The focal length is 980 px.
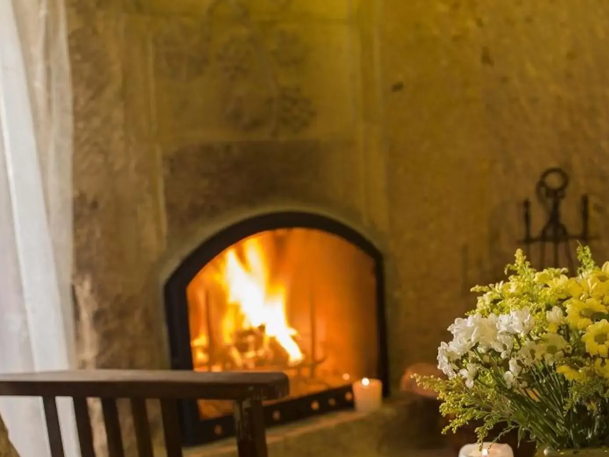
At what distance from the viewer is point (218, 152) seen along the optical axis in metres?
2.78

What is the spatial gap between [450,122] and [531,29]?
0.38 m

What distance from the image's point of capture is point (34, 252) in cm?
237

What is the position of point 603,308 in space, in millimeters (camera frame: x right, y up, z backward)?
(349, -92, -1114)

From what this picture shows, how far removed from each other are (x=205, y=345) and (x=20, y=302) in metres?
0.57

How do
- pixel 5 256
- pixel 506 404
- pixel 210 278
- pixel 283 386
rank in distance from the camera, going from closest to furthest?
1. pixel 506 404
2. pixel 283 386
3. pixel 5 256
4. pixel 210 278

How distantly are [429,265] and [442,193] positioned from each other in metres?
0.24

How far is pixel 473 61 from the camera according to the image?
318 cm

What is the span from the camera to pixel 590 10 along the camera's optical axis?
296cm

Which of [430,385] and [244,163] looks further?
[244,163]

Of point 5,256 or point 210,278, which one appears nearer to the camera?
point 5,256

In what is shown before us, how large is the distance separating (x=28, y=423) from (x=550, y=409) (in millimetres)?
1545

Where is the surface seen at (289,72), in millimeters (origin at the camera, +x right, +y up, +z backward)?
(-36, 442, -2895)

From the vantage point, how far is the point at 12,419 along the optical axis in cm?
235

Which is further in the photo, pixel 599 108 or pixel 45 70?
pixel 599 108

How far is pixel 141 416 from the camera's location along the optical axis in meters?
1.67

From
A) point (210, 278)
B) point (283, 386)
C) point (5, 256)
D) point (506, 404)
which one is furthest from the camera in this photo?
point (210, 278)

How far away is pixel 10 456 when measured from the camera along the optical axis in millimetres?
1562

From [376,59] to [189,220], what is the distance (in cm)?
79

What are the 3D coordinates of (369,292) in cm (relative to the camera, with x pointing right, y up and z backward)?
(21, -20, -310)

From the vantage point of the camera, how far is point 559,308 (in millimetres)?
1127

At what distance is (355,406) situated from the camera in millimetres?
2985

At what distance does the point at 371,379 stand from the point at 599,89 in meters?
1.14
